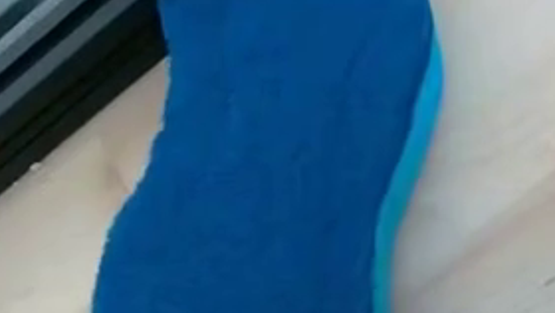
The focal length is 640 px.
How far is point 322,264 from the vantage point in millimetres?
123

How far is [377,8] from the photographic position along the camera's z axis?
0.460ft

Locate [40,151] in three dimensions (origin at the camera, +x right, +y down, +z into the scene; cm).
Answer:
(-6.4, -0.1, 18.2)

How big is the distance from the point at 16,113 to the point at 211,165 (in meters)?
0.067

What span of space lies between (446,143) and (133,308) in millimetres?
74

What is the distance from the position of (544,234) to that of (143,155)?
0.324ft

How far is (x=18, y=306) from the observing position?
164 millimetres

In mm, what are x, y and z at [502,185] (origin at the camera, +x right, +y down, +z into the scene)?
(45, 6, 125)

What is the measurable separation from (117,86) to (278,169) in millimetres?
64

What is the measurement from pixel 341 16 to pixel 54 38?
79mm

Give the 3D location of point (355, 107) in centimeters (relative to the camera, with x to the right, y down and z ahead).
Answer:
(1.6, -1.0, 13.3)

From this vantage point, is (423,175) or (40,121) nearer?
(423,175)

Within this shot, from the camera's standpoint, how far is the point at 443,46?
0.144 meters

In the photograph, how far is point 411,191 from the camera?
0.427ft

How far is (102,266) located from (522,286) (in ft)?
0.287

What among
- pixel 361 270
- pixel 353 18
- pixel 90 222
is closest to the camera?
pixel 361 270

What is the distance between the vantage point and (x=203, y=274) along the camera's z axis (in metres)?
0.131

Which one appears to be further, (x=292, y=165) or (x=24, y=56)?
(x=24, y=56)

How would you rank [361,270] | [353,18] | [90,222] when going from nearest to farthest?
[361,270] < [353,18] < [90,222]

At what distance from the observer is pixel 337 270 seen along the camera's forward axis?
0.398 ft

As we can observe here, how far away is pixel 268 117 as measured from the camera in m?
0.140

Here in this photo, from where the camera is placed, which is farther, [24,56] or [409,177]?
[24,56]

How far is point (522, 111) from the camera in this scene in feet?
0.425
